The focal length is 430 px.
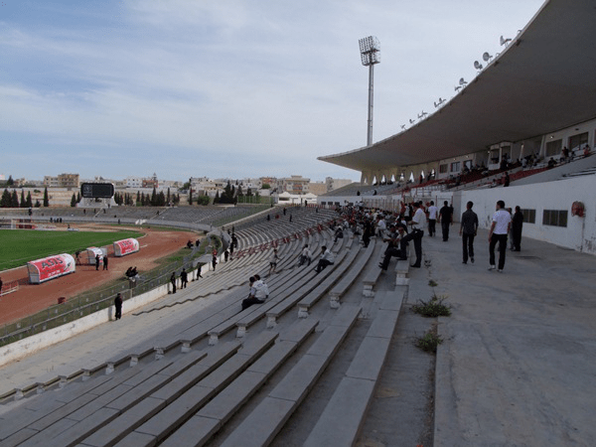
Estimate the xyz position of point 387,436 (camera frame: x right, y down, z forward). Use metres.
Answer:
(0.69, 1.63, 3.32)

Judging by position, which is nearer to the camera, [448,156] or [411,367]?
[411,367]

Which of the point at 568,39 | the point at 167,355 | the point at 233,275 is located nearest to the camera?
the point at 167,355

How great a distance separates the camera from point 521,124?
31.2 m

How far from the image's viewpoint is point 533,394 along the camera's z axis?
3729 millimetres

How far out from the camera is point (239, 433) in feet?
10.5

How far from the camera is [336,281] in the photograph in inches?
418

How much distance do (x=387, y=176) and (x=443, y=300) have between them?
6813 centimetres

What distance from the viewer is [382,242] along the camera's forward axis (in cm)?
1661

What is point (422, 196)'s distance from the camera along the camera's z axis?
30.0 metres

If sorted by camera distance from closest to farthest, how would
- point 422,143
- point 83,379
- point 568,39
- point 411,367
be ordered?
point 411,367 < point 83,379 < point 568,39 < point 422,143

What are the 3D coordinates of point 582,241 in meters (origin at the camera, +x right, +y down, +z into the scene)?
(8.51, 0.55, 12.96)

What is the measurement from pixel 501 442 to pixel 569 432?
562 millimetres

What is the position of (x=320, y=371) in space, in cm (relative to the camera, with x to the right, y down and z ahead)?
(23, 150, 441)

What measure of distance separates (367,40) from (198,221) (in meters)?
40.1

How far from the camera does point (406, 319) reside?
6.25 meters

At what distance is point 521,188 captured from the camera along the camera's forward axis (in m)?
17.8

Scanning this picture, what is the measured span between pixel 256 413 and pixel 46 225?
74.8 meters

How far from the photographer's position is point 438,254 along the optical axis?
40.1 feet

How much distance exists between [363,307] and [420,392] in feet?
11.1

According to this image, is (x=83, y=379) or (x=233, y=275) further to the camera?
(x=233, y=275)

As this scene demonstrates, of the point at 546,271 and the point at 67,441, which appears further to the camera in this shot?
the point at 546,271

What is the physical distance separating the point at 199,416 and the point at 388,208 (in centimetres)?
3112
